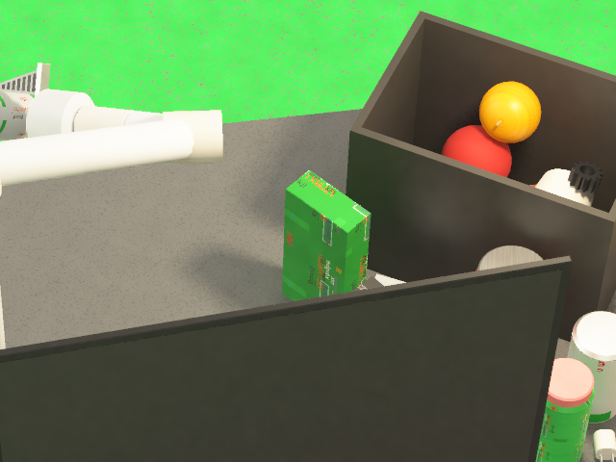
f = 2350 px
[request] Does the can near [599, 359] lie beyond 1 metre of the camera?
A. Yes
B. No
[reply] A
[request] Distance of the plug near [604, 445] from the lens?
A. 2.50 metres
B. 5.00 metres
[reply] A
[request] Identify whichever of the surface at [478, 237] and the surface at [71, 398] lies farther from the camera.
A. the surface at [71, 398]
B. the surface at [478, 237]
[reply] B
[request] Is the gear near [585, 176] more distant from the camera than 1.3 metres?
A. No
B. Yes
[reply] B
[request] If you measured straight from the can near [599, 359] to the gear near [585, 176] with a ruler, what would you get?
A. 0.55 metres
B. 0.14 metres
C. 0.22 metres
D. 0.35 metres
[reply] C
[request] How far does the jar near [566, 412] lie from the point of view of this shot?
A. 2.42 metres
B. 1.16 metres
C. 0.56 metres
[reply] A
